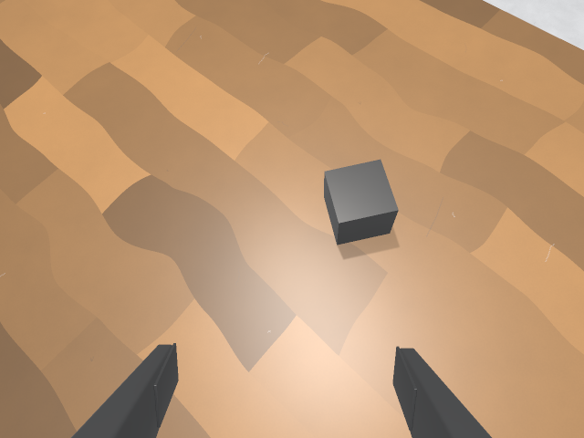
In this picture, how far from the camera is the cube at (359, 202)?
A: 5.1 inches B: 8.8 inches
B
Report the point-to-point distance between the surface at (183, 57) and the cube at (359, 202).
A: 4.1 inches B: 7.4 inches
B
How much distance separates the camera from the surface at (5, 175)?
A: 11.2 inches B: 7.2 inches C: 4.6 inches D: 17.4 inches
A
Straight-line distance, the surface at (34, 171) to the surface at (339, 399)?
A: 6.0 inches B: 15.2 inches C: 9.6 inches
C
Could you estimate how far the surface at (183, 57) is from the camera?
A: 7.8 inches B: 12.5 inches
B
ok so the surface at (197, 155) and the surface at (188, 422), which one is further away from the camera in this shot
A: the surface at (197, 155) B: the surface at (188, 422)
A
How far from the camera would you say the surface at (34, 171) is?
A: 21.8 inches B: 11.2 inches
B
